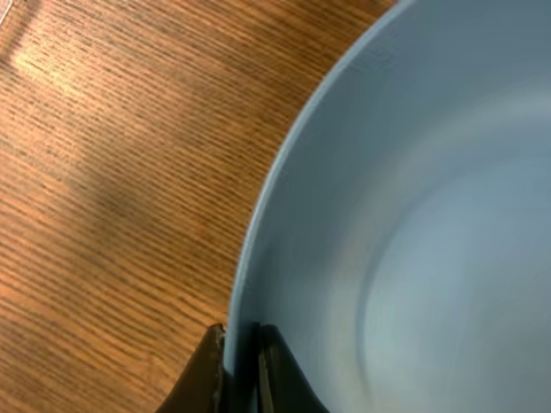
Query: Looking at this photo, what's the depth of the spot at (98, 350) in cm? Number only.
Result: 12.0
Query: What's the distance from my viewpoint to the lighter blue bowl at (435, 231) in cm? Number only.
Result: 11.9
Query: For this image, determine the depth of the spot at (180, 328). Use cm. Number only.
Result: 12.1
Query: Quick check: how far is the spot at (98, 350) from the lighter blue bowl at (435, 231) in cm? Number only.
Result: 11.6
